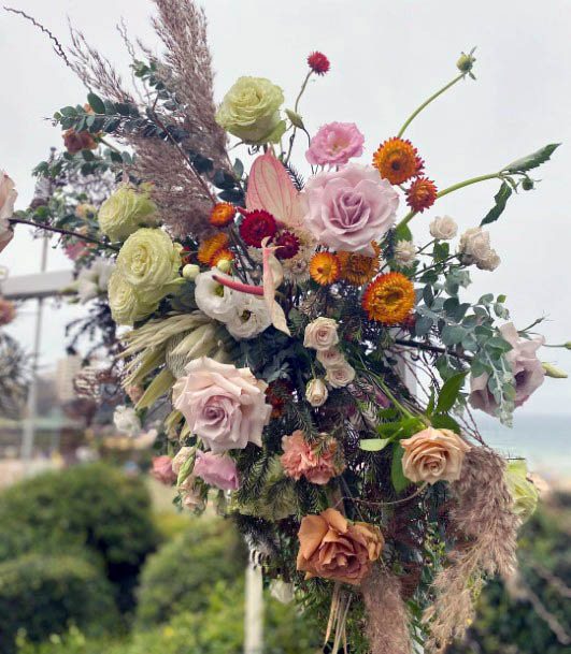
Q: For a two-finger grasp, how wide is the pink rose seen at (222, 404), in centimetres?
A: ~9.8 cm.
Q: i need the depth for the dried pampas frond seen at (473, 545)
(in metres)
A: ~1.014 m.
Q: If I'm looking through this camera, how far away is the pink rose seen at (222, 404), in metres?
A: ~0.989 m.
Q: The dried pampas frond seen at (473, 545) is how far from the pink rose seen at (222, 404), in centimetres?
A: ~28.3 cm.
